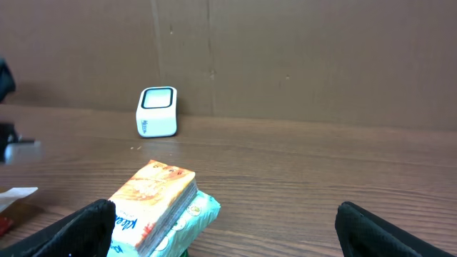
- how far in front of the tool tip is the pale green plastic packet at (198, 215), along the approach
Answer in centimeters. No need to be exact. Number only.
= 8
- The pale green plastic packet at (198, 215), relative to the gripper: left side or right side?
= left
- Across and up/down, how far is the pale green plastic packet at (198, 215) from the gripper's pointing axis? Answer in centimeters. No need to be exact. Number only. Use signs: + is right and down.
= (-2, 8)
